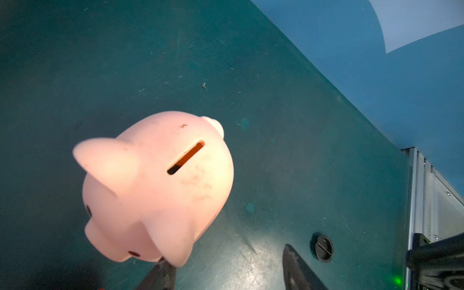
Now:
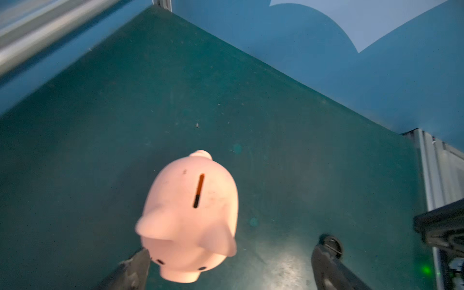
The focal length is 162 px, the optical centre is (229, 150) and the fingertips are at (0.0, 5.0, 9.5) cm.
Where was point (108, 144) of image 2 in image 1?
[91, 79]
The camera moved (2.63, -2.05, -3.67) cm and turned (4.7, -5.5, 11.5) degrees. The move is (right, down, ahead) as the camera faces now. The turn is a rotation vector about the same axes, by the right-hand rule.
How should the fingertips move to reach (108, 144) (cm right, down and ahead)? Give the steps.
Match in image 1: (91, 79)
Lens distortion: small, but non-square pixels can throw off triangulation
Depth by eye ≈ 23.3 cm
Right of the camera = (x − centre x) × depth ÷ focal length = (108 − 229) × 23.3 ÷ 162 = -17.4 cm
Down from the camera = (y − centre y) × depth ÷ focal length = (144 − 150) × 23.3 ÷ 162 = -0.9 cm
From the fingertips = (right, down, depth) − fingertips = (-17.4, -0.9, 23.3) − (0.0, 5.0, 9.5) = (-17.4, -5.9, 13.8) cm
If I closed now, would that point be between the fingertips? no
